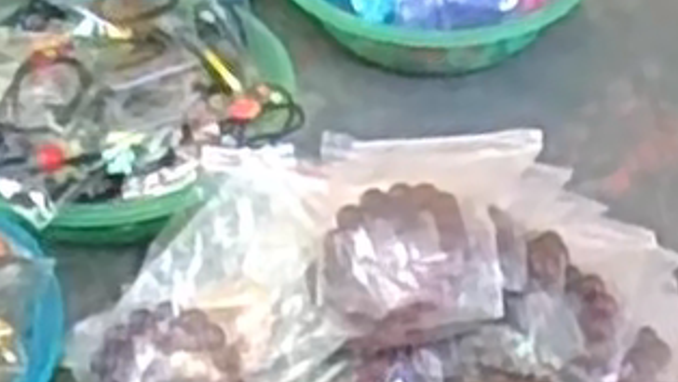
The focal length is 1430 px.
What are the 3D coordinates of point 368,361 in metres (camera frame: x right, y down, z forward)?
(0.016, 0.089, 0.756)

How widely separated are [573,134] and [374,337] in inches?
12.97

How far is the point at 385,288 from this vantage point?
73.0cm

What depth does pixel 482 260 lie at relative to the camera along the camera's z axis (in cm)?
71.7

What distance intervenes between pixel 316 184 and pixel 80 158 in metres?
0.173

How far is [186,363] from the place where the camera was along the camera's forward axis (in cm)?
76.4

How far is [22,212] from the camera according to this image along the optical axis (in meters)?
0.850

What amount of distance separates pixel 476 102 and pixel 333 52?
11.2 cm

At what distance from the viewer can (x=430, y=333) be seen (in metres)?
0.748

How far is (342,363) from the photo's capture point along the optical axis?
759 mm

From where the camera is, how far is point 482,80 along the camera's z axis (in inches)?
42.57

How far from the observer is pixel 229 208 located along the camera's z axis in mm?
800

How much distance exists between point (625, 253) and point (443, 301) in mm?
137

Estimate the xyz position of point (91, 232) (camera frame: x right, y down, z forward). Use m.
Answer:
(-0.149, 0.024, 0.879)

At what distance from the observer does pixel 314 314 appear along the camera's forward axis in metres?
0.759

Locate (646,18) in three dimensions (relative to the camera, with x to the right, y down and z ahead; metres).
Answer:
(0.247, -0.138, 1.132)

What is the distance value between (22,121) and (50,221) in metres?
0.071

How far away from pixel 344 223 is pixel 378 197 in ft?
0.077
